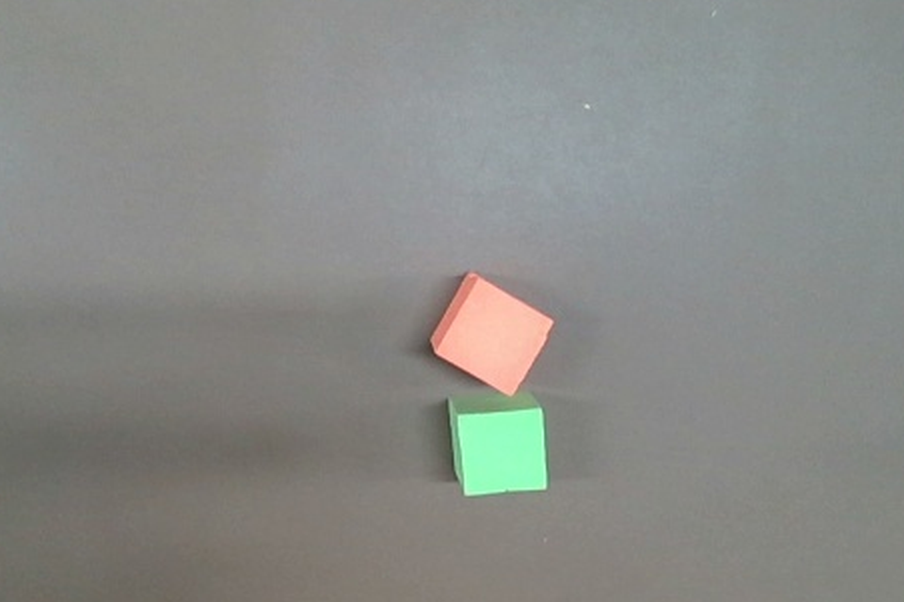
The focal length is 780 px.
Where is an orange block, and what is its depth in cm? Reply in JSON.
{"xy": [489, 335], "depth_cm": 51.8}
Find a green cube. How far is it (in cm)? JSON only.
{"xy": [499, 431], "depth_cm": 53.2}
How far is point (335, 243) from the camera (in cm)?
56.8
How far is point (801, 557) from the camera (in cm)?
60.5
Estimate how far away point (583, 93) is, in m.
0.537
